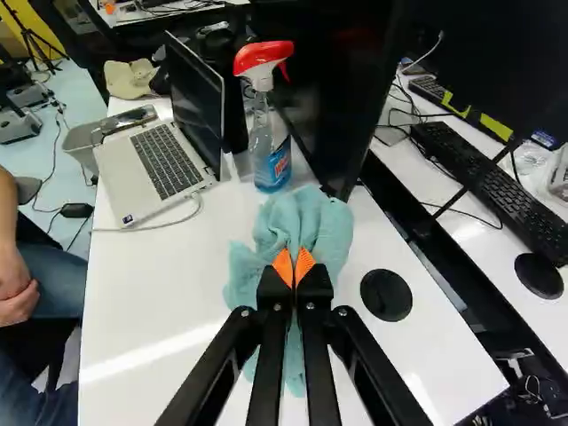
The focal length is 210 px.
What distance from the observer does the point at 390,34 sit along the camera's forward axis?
188 millimetres

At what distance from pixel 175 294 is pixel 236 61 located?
38.7cm

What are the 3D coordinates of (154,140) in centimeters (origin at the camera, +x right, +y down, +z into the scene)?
(-38.0, -22.2, 58.1)

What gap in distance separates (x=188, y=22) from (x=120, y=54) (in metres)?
0.622

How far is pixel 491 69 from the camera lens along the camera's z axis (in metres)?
0.362

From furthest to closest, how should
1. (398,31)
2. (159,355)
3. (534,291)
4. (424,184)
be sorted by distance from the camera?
(424,184), (534,291), (159,355), (398,31)

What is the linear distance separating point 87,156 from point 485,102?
183.5 cm

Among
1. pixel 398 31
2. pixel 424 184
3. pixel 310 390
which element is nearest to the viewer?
pixel 310 390

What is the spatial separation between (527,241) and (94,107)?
125.63 inches

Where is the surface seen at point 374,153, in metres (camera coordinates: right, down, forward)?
(0.217, -0.178, 0.561)

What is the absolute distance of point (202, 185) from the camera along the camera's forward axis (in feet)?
1.622

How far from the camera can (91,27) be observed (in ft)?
2.952

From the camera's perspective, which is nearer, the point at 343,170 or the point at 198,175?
the point at 343,170

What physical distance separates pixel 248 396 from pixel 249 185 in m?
0.399

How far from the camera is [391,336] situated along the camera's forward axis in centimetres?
34.2

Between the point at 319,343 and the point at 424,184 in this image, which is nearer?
the point at 319,343

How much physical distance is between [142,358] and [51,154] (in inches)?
95.29

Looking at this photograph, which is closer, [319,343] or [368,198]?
[319,343]

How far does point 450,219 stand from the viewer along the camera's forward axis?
453mm

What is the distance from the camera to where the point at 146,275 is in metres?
0.394

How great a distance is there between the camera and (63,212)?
134.4 centimetres

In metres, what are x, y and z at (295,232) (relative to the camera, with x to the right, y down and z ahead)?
(0.003, 0.011, 0.192)

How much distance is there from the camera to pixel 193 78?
0.449 metres
